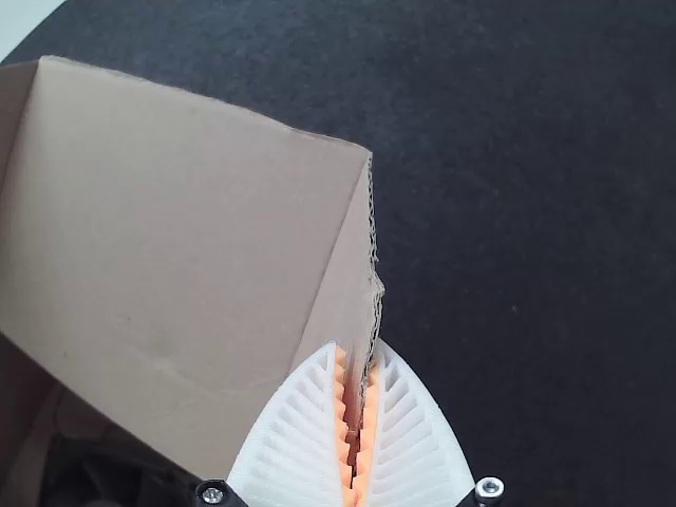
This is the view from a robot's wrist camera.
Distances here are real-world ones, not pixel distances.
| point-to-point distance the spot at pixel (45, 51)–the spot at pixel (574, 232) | 502 mm |
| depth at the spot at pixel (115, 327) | 200 mm |
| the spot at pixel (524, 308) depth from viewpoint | 317 mm |
